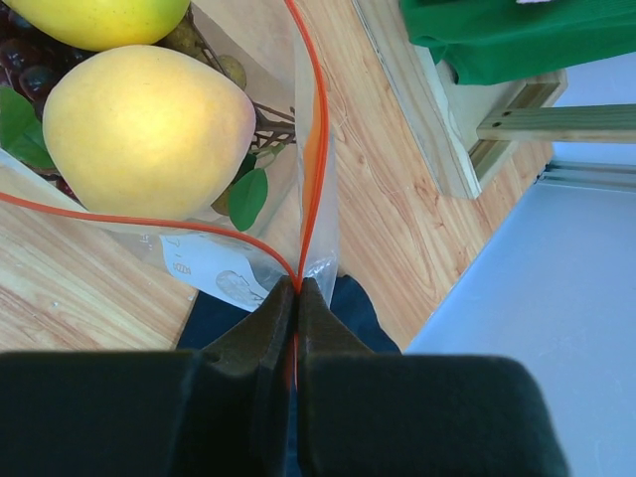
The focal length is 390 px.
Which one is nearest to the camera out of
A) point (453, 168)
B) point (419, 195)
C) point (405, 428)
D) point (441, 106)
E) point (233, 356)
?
point (405, 428)

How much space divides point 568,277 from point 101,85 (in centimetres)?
61.3

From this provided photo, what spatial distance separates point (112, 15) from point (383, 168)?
328 millimetres

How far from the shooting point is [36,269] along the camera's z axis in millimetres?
273

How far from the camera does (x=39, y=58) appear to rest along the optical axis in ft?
0.61

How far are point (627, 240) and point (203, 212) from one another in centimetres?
61.5

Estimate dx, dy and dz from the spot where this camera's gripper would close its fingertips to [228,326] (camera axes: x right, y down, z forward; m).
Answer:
(-0.070, 0.060, 0.189)

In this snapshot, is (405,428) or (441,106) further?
(441,106)

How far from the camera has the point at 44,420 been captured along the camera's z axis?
1.17 inches

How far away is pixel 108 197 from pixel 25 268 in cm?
17.4

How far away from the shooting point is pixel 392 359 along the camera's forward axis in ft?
0.11

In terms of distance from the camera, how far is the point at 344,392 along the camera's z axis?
0.03 metres

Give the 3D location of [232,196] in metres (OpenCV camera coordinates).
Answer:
(-0.041, -0.020, 0.192)

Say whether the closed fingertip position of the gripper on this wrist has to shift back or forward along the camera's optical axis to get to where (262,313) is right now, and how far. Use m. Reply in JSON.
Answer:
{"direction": "back", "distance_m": 0.045}

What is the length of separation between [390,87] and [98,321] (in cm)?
36.0

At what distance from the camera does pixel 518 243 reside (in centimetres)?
63.6

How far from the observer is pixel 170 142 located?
150 millimetres

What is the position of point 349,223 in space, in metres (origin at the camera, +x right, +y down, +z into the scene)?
(0.038, -0.014, 0.428)

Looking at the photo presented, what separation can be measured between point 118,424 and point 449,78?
19.93 inches

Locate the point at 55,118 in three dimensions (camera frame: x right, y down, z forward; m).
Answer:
(-0.097, -0.044, 0.143)

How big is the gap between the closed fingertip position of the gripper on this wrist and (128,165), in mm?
79

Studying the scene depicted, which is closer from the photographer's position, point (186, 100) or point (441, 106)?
point (186, 100)

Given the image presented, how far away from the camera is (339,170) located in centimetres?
40.3

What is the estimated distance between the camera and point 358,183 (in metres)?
0.42

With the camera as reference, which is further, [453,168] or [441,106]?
[453,168]

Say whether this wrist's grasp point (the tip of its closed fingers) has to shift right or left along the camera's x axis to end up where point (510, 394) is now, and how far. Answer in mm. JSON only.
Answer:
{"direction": "right", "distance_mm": 22}

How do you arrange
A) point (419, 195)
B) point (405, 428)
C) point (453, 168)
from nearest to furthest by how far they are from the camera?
point (405, 428) < point (453, 168) < point (419, 195)
